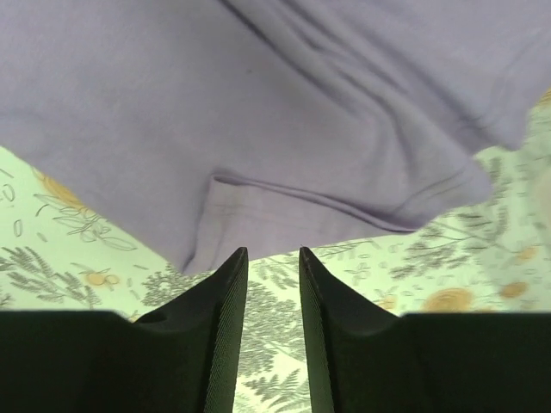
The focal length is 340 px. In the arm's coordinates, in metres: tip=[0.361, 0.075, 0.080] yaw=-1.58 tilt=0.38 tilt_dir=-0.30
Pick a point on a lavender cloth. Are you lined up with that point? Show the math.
Lavender cloth: pixel (272, 126)
Spot straight below the gripper: (262, 191)
Gap right in the picture ≈ 0.007 m
Gap up in the picture ≈ 0.039 m
Picture right, in the arm's axes = (cos(yaw), sin(yaw)) = (cos(-1.58), sin(-1.58)) = (-0.009, -1.000)
Picture up, in the arm's axes = (-sin(yaw), cos(yaw)) = (1.000, -0.009)
Move = gap right * picture right + gap up * picture up = 0.007 * (-0.009, -1.000) + 0.039 * (1.000, -0.009) = (0.039, -0.007) m
New position = tip + move = (0.361, 0.075) + (0.039, -0.007) = (0.400, 0.068) m
Length of the move = sqrt(0.039^2 + (-0.007)^2) = 0.040 m
Lined up (within 0.02 m)? 0.040 >= 0.02, so no
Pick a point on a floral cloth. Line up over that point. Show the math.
Floral cloth: pixel (480, 258)
Spot straight below the gripper: (262, 191)
Gap right in the picture ≈ 0.161 m
Gap up in the picture ≈ -0.064 m
Picture right, in the arm's axes = (cos(yaw), sin(yaw)) = (cos(-1.58), sin(-1.58)) = (-0.009, -1.000)
Picture up, in the arm's axes = (-sin(yaw), cos(yaw)) = (1.000, -0.009)
Move = gap right * picture right + gap up * picture up = 0.161 * (-0.009, -1.000) + (-0.064) * (1.000, -0.009) = (-0.065, -0.160) m
New position = tip + move = (0.361, 0.075) + (-0.065, -0.160) = (0.296, -0.085) m
Length of the move = sqrt((-0.065)^2 + (-0.160)^2) = 0.173 m
Lined up before the move (within 0.02 m)? 0.173 >= 0.02, so no
